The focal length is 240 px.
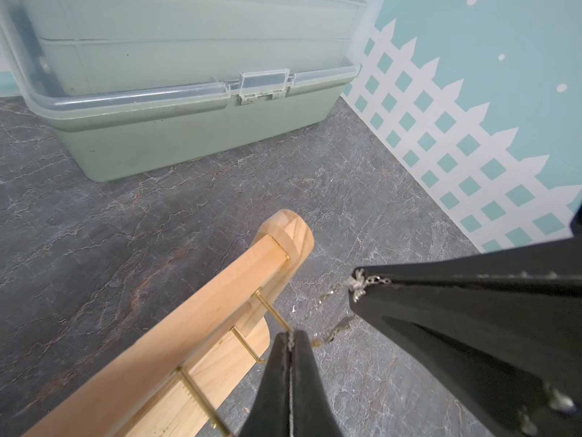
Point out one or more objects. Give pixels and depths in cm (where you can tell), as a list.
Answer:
- fence-printed wall (467, 151): 47.9 cm
- necklace (333, 331)

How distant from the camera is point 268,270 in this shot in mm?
113

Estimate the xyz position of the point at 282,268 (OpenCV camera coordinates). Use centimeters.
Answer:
(-0.4, 2.4, 12.4)

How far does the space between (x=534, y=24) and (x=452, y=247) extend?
0.340 meters

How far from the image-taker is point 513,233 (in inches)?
18.52

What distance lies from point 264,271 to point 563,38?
20.98 inches

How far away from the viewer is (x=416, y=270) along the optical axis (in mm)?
94

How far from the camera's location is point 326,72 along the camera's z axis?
0.358m

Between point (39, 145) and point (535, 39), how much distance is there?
69.2 cm

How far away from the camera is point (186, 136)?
29.1 cm

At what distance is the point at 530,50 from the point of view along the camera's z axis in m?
0.370

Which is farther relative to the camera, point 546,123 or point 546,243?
point 546,123

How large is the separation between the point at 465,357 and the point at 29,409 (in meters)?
0.296

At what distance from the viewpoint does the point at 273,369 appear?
76mm

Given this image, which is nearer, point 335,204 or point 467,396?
point 467,396

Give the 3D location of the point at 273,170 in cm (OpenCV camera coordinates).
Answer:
(-2.8, -7.3, 39.0)

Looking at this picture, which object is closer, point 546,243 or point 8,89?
point 546,243

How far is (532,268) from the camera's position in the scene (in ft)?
0.246
